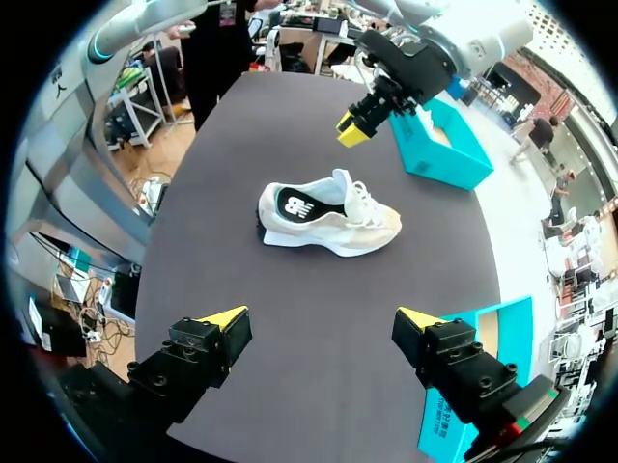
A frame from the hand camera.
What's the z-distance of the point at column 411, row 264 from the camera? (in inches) 16.9in
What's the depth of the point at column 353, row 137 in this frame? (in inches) 9.6in
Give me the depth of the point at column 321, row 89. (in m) 0.673m
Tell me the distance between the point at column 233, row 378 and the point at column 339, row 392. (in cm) 19.8cm
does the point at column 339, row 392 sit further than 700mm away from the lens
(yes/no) no
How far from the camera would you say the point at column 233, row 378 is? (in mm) 277mm
